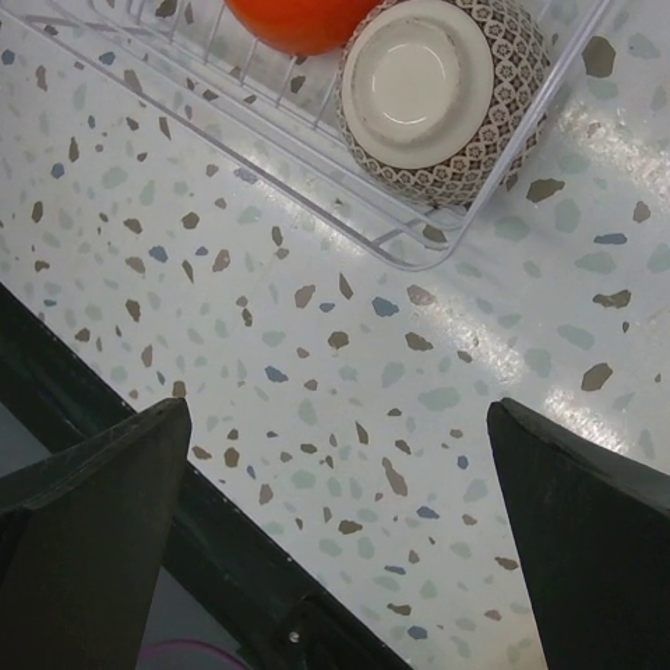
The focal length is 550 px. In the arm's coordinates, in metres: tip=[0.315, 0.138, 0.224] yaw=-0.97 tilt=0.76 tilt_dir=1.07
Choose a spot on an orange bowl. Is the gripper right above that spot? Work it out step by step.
Orange bowl: pixel (295, 27)
Spot straight below the gripper: (477, 304)
Error right in the picture ≈ -0.095 m
Error up in the picture ≈ 0.153 m
Picture right, in the arm's axes = (cos(yaw), sin(yaw)) = (cos(-0.97), sin(-0.97)) = (0.565, -0.825)
Picture up, in the arm's axes = (-sin(yaw), cos(yaw)) = (0.825, 0.565)
Move = error right × picture right + error up × picture up = -0.095 × (0.565, -0.825) + 0.153 × (0.825, 0.565) = (0.073, 0.165) m
New position = tip + move = (0.315, 0.138) + (0.073, 0.165) = (0.388, 0.303) m
Length of the move = √(0.073² + 0.165²) = 0.180 m
Lined up (within 0.02 m)? 0.180 ≥ 0.02, so no
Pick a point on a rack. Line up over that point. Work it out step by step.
Rack: pixel (257, 103)
Spot straight below the gripper: (477, 304)
Error right in the picture ≈ -0.153 m
Error up in the picture ≈ 0.128 m
Picture right, in the arm's axes = (cos(yaw), sin(yaw)) = (cos(-0.97), sin(-0.97)) = (0.565, -0.825)
Picture up, in the arm's axes = (-sin(yaw), cos(yaw)) = (0.825, 0.565)
Move = error right × picture right + error up × picture up = -0.153 × (0.565, -0.825) + 0.128 × (0.825, 0.565) = (0.019, 0.199) m
New position = tip + move = (0.315, 0.138) + (0.019, 0.199) = (0.334, 0.337) m
Length of the move = √(0.019² + 0.199²) = 0.200 m
Lined up before the move (within 0.02 m)? 0.200 ≥ 0.02, so no
